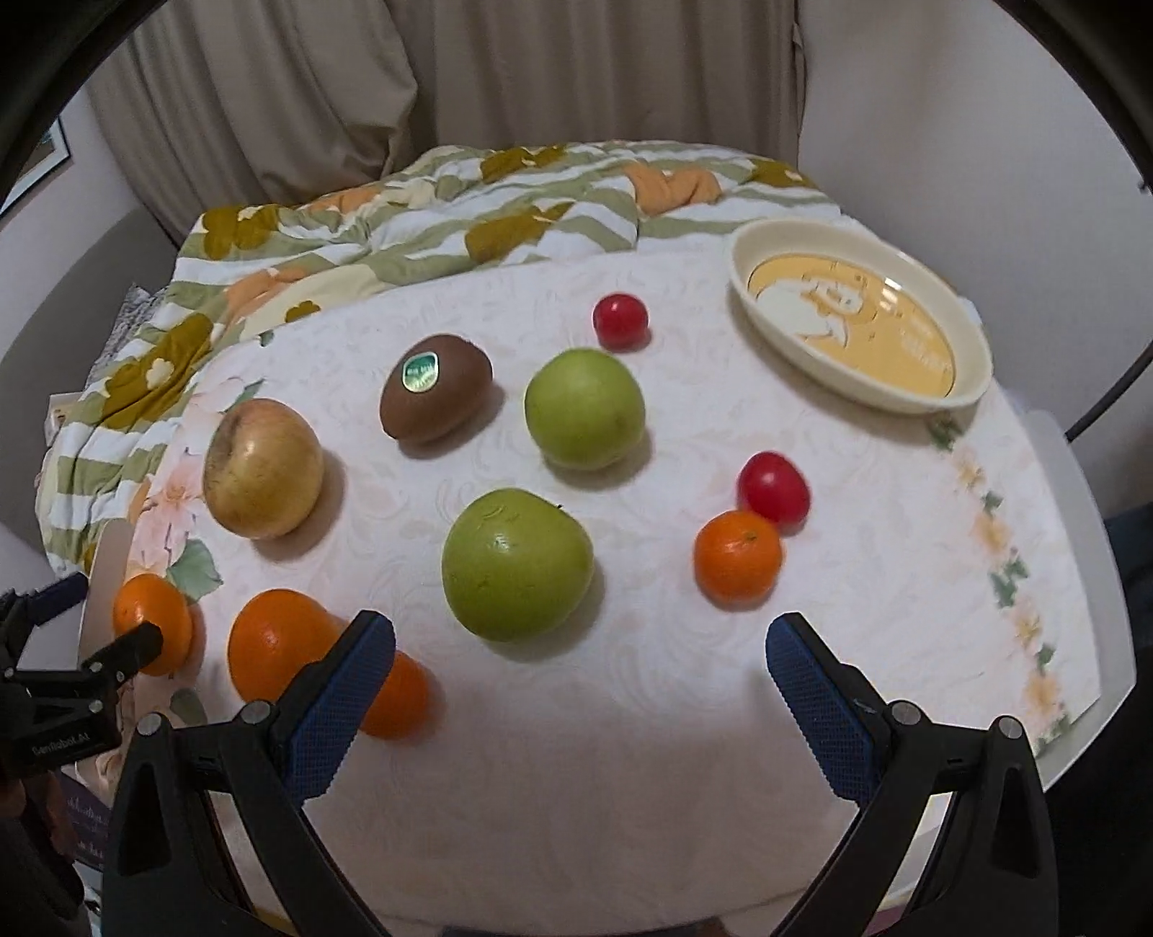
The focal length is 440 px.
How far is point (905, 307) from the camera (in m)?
0.250
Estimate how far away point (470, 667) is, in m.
0.164
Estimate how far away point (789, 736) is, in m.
0.138
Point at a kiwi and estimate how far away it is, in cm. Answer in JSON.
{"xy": [436, 385], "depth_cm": 19.5}
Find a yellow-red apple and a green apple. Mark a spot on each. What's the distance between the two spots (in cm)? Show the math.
Yellow-red apple: pixel (263, 469), depth ≈ 16.2 cm
Green apple: pixel (518, 566), depth ≈ 13.7 cm
Difference in the image plane ≈ 12.7 cm
Depth difference = 16.2 - 13.7 = 2.5 cm
Straight-line distance = sqrt(difference in the image plane^2 + depth difference^2) = sqrt(12.7^2 + 2.5^2) = 12.9 cm
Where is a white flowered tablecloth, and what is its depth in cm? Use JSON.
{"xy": [648, 757], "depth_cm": 14.1}
